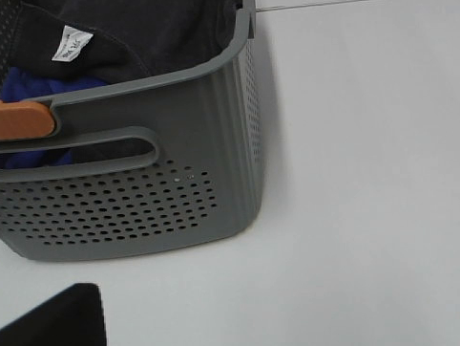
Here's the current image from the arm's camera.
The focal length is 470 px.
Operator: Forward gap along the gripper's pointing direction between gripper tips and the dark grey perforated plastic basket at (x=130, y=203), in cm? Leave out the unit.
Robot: 23.6
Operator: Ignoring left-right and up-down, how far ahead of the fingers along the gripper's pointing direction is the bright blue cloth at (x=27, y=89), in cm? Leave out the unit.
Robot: 36.3
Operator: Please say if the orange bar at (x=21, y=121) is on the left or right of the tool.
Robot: left
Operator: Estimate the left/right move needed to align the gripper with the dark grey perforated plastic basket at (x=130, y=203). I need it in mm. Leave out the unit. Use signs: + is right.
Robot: -120
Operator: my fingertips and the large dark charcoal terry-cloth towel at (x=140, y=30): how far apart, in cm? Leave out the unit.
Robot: 42.6
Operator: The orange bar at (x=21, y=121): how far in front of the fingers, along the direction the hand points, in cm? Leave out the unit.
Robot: 17.5
